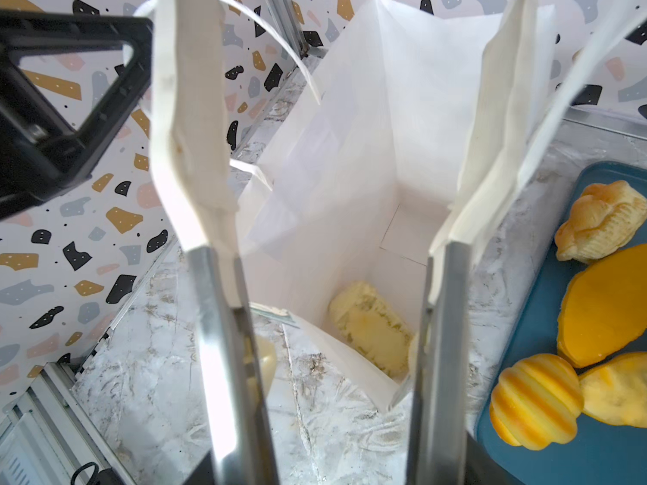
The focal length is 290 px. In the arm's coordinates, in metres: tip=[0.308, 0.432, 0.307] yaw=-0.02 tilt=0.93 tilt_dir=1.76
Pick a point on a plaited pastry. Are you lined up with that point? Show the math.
Plaited pastry: pixel (600, 219)
Where the gripper would land if lowered straight down: (404, 397)
Offset right in the picture: about 0.211 m
Offset up in the picture: about 0.149 m
Picture right, in the arm's axes = (cos(yaw), sin(yaw)) = (cos(-0.02), sin(-0.02)) = (1.000, -0.020)
Picture up, in the arm's axes = (-sin(yaw), cos(yaw)) = (0.020, 1.000)
Move = offset right * picture right + offset up * picture up = 0.211 * (1.000, -0.020) + 0.149 * (0.020, 1.000) = (0.214, 0.145) m
Target = tip + move = (0.308, 0.432) + (0.214, 0.145) = (0.522, 0.577) m
Distance to move = sqrt(0.214^2 + 0.145^2) = 0.258 m
Lined up (within 0.02 m)? 0.258 >= 0.02, so no
